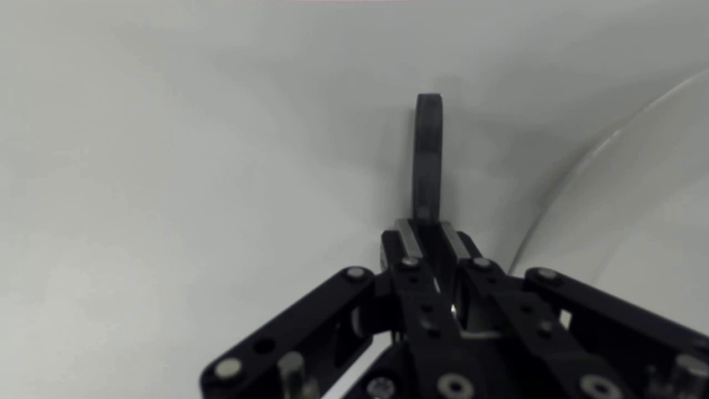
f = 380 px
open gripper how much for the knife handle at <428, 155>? 0.5 inches
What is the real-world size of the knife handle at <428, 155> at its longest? 2.1 inches
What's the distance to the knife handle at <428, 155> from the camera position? 6.2 inches
